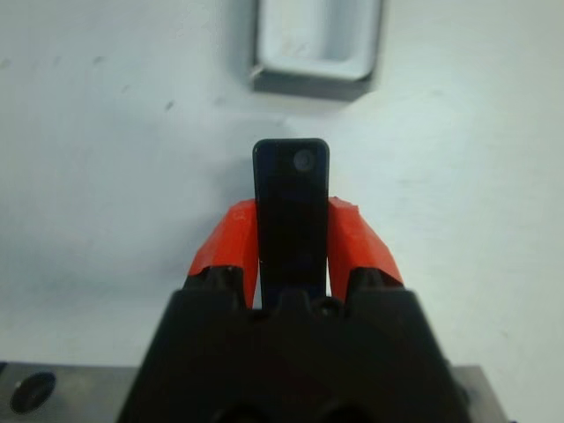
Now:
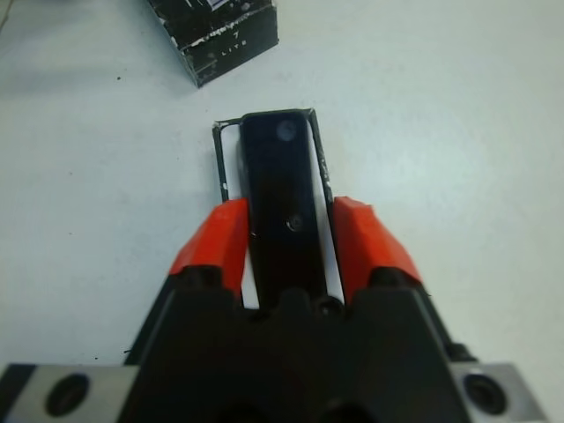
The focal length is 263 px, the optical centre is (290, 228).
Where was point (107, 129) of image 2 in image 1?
out of view
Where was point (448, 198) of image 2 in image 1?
[492, 20]
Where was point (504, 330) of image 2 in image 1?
[491, 165]
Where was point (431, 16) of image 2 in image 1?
out of view
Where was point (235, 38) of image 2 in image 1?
out of view
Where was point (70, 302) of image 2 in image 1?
[39, 0]
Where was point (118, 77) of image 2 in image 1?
out of view
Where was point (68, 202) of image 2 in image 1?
out of view
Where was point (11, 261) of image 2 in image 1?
out of view
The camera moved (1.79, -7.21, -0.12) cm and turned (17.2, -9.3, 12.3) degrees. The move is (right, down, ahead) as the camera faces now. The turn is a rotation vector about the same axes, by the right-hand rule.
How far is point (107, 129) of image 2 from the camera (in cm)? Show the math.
Same point in image 1: out of view, so can't triangulate
Estimated depth ≈ 14.4 cm
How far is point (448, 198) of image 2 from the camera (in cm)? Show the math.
Same point in image 1: (492, 20)
Lens distortion: too large to triangulate
Estimated depth ≈ 14.5 cm
